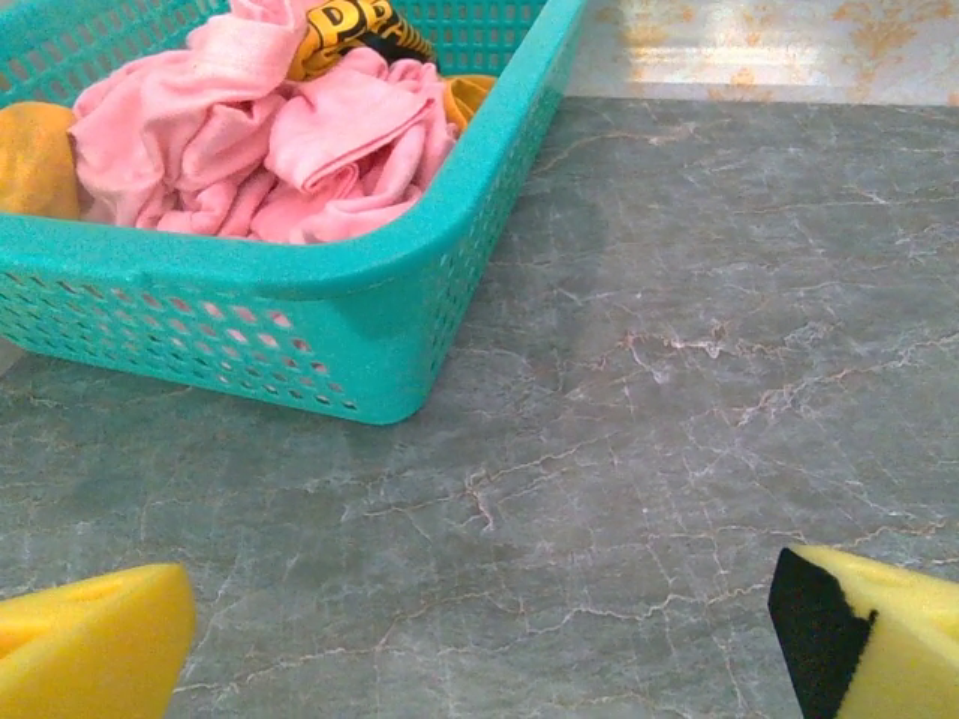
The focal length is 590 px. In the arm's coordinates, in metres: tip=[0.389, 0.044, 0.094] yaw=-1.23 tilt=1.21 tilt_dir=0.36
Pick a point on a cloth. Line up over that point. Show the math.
Cloth: at (38, 179)
Spot straight below the gripper: (501, 710)
Offset right in the picture: about -0.160 m
Offset up in the picture: about 0.153 m
Picture right, in the arm's axes = (cos(yaw), sin(yaw)) = (cos(-1.23), sin(-1.23)) = (0.334, -0.942)
Picture up, in the arm's axes = (-sin(yaw), cos(yaw)) = (0.942, 0.334)
Move = offset right * picture right + offset up * picture up = -0.160 * (0.334, -0.942) + 0.153 * (0.942, 0.334) = (0.091, 0.202) m
Target = tip + move = (0.389, 0.044) + (0.091, 0.202) = (0.480, 0.246) m
Length of the move = sqrt(0.091^2 + 0.202^2) = 0.222 m
Lined up before the move (within 0.02 m)? 0.222 >= 0.02, so no
